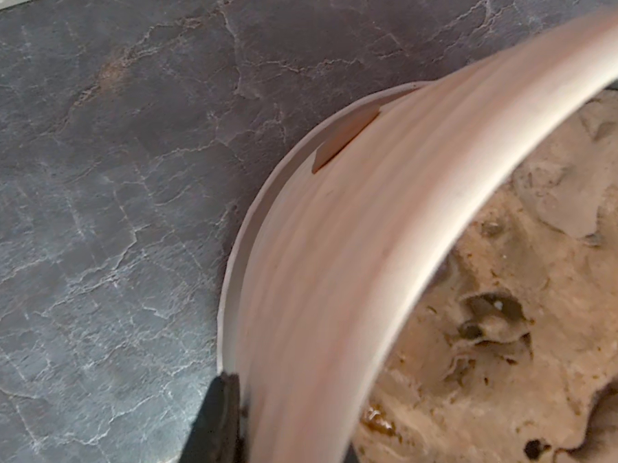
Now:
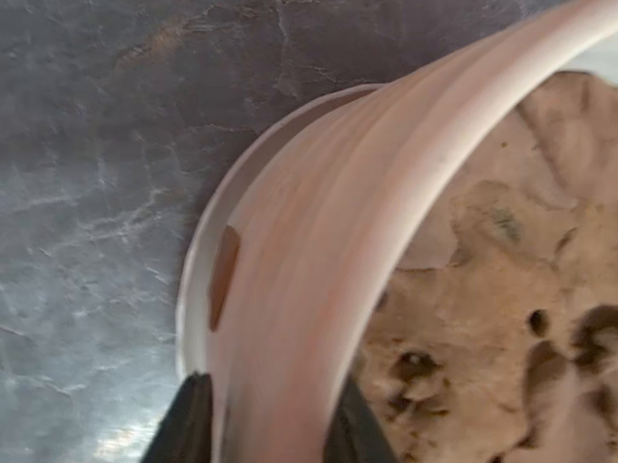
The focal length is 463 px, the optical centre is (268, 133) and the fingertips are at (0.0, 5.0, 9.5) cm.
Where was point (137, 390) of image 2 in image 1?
[159, 428]
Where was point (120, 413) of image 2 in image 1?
[148, 454]
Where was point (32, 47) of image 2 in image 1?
out of view
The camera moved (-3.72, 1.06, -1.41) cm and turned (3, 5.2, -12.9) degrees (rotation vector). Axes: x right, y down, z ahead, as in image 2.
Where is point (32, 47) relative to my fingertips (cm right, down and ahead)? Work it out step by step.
Match in image 1: out of view, so can't triangulate
Estimated depth ≈ 22.0 cm
Right of the camera ≈ -11.2 cm
Down from the camera ≈ -3.8 cm
From the fingertips = (right, down, depth) - fingertips = (-11.2, -3.8, 22.0) - (0.0, 5.0, 9.5) = (-11.2, -8.8, 12.5) cm
Between the fingers? no
